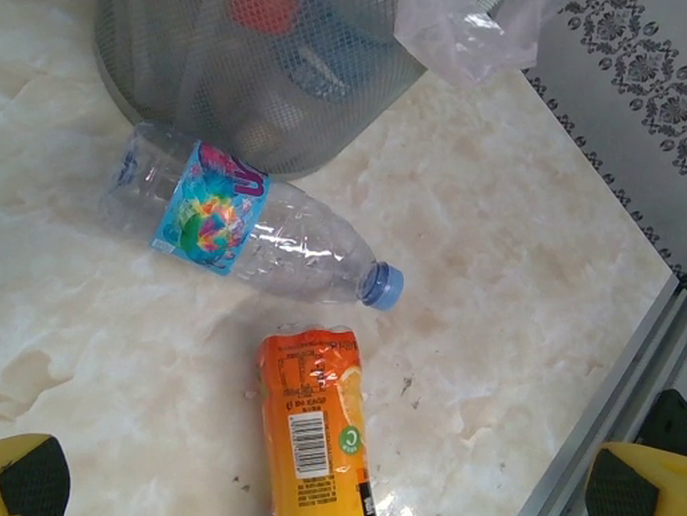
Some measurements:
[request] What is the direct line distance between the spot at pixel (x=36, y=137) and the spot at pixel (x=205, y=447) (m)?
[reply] Close to 0.22 m.
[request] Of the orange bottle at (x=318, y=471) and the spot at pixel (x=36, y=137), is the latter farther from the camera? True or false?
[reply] true
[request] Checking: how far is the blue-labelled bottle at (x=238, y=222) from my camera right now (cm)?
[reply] Estimated at 30 cm.
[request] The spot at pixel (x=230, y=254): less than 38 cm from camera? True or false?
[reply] true
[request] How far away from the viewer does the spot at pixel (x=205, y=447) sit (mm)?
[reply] That's 304 mm.
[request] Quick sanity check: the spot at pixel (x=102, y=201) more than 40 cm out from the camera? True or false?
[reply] false
